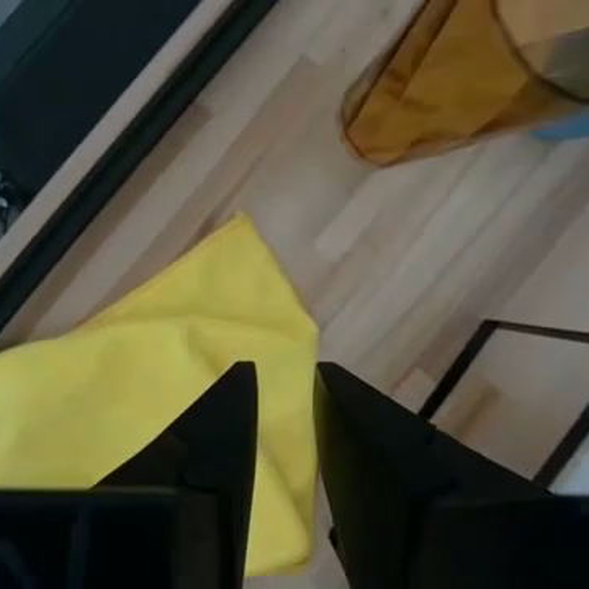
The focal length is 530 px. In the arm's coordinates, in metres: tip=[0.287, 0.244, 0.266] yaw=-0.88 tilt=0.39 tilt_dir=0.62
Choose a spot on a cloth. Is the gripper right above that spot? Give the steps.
Cloth: pixel (126, 408)
Spot straight below the gripper: (251, 341)
Gap right in the image ≈ -0.088 m
Gap up in the image ≈ -0.045 m
Image right, in the arm's axes = (cos(yaw), sin(yaw)) = (cos(-0.88), sin(-0.88)) = (0.637, -0.771)
Image up, in the arm's axes = (-sin(yaw), cos(yaw)) = (0.771, 0.637)
Move = gap right × image right + gap up × image up = -0.088 × (0.637, -0.771) + (-0.045) × (0.771, 0.637) = (-0.091, 0.039) m
Target = tip + move = (0.287, 0.244) + (-0.091, 0.039) = (0.196, 0.283) m
Length of the move = √((-0.091)² + 0.039²) = 0.099 m
Lined up (within 0.02 m)? 0.099 ≥ 0.02, so no
